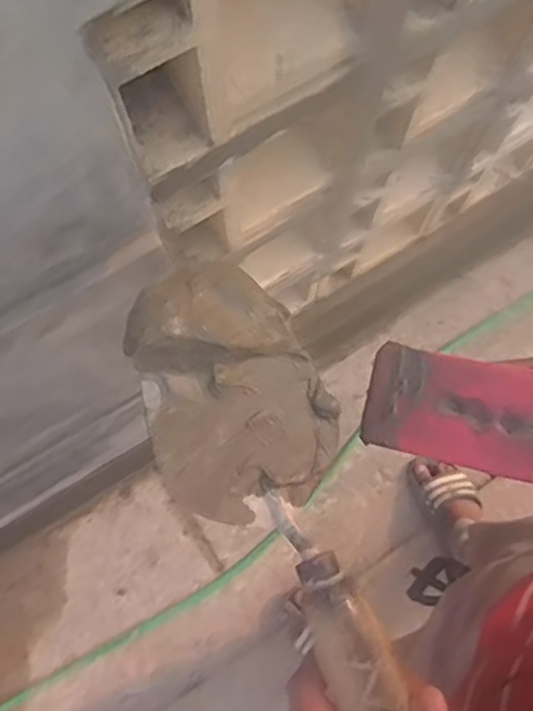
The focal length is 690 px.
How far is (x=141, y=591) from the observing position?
1447mm

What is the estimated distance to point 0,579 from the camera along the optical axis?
1525 mm

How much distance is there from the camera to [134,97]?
18.72 inches

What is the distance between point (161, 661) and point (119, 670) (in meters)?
0.091

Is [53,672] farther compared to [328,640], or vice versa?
[53,672]

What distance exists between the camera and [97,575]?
4.785ft

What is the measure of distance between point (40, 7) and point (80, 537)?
1.334 m

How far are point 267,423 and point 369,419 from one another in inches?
2.80

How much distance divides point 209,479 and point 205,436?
0.86 inches

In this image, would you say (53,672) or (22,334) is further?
(53,672)

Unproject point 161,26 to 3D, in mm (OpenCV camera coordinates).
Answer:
(-54, -168, 357)

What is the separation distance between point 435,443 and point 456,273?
1.317 metres

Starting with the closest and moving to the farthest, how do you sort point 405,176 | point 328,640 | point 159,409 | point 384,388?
point 328,640 → point 159,409 → point 384,388 → point 405,176

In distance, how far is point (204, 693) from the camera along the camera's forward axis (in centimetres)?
145.1

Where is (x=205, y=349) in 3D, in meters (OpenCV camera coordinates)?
(-0.030, -0.003, 0.343)

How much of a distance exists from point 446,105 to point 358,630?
1.726ft

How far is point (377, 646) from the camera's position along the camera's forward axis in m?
0.306

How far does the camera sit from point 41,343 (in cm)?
53.6

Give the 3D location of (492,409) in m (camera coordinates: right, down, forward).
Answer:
(0.123, 0.029, 0.368)

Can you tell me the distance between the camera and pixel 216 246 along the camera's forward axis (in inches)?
26.12

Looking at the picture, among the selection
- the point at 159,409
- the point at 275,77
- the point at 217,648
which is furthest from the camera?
the point at 217,648

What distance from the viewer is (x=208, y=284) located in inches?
13.71

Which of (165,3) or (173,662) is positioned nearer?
(165,3)
